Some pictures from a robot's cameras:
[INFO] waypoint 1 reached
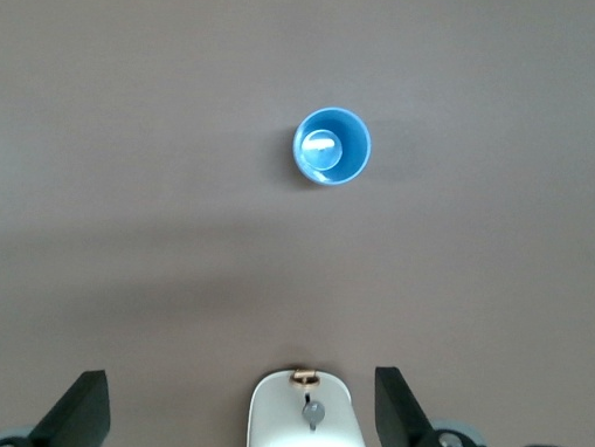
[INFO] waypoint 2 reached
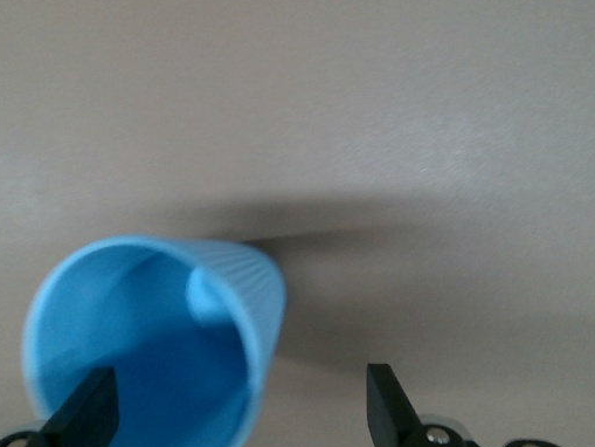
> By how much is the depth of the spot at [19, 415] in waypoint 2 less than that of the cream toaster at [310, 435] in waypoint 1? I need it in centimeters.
20.3 centimeters.
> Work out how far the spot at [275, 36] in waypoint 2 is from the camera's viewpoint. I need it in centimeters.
23.5 centimeters.
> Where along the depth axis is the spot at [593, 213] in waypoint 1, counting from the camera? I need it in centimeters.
61.8 centimeters.
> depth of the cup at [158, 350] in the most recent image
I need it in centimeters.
21.3 centimeters.
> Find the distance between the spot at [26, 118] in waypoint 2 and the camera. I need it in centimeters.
26.4 centimeters.
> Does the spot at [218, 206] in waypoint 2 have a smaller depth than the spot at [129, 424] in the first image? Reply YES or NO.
YES.
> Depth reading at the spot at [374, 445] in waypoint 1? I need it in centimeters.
64.8 centimeters.
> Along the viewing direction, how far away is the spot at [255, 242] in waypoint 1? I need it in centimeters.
60.0 centimeters.
